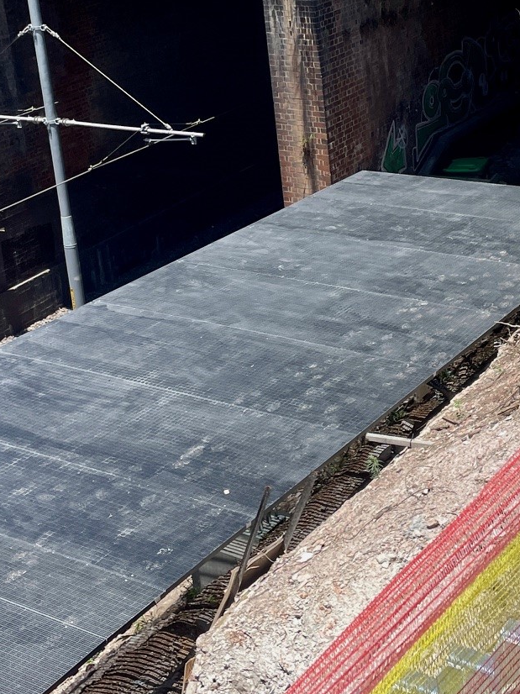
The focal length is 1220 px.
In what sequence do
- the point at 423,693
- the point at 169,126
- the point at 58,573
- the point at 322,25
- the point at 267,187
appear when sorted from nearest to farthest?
the point at 423,693 → the point at 58,573 → the point at 322,25 → the point at 169,126 → the point at 267,187

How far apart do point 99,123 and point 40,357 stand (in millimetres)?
11041

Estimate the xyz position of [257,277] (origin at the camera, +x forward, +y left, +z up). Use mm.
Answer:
(11462, 24, 652)

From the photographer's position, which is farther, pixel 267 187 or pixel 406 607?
pixel 267 187

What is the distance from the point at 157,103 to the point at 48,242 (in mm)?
3156

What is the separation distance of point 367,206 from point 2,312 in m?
9.03

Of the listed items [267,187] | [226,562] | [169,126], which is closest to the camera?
[226,562]

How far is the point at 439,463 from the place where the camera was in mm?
8765

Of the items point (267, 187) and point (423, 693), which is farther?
point (267, 187)

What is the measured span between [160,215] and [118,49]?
363 centimetres

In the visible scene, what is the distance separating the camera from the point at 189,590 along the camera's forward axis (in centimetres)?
947

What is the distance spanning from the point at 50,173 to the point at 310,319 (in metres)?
10.9

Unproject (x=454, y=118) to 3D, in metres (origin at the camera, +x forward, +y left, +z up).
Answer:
(17.79, -2.88, 3.37)

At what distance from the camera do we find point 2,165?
19.6 metres

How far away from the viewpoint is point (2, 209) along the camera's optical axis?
1975 cm

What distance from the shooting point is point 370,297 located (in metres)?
10.6

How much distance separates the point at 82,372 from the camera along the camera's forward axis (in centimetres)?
996

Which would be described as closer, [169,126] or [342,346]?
[342,346]

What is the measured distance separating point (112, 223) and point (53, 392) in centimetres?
1234

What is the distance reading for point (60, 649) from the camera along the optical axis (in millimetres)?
6779

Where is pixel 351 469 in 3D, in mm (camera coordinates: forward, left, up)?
(10447, -769, -1000)

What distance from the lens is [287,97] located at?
47.8 ft

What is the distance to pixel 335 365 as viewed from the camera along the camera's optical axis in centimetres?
948
